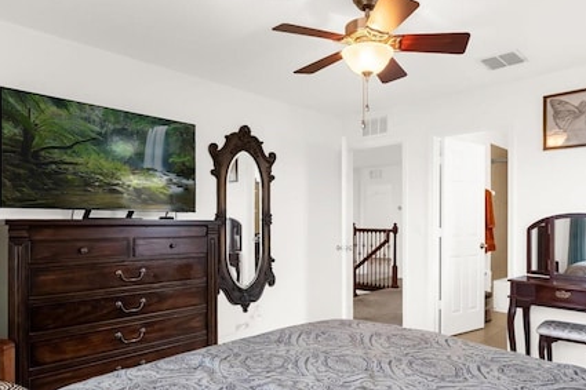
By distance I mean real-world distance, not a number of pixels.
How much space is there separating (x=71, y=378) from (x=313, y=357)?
1.65 m

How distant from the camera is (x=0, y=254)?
2514 millimetres

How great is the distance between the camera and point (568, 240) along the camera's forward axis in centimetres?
318

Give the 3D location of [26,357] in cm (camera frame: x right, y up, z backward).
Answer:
(-140, -87, -234)

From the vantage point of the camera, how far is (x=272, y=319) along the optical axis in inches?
166

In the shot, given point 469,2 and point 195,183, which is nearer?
point 469,2

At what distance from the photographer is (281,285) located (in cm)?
434

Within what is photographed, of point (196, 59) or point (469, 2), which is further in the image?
point (196, 59)

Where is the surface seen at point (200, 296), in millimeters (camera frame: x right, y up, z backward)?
(-650, -738, -3071)

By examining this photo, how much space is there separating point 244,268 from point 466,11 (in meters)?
2.76

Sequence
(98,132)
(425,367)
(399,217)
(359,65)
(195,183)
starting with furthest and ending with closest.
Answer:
(399,217) > (195,183) > (98,132) > (359,65) > (425,367)

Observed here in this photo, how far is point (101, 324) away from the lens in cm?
260

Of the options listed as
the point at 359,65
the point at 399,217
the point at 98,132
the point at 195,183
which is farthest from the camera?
the point at 399,217

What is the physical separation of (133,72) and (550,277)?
11.9 ft

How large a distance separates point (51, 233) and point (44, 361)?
70cm

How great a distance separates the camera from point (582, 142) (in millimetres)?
3171

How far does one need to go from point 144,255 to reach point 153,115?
1.26 m

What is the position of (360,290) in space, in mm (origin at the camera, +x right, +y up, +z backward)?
(1275, -1786, -7735)

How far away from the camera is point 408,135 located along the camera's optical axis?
4388 millimetres

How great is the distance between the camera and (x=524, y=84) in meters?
3.53

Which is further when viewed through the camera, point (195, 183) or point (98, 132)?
point (195, 183)

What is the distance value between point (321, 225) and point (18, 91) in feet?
9.84

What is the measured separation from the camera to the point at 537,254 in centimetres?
334
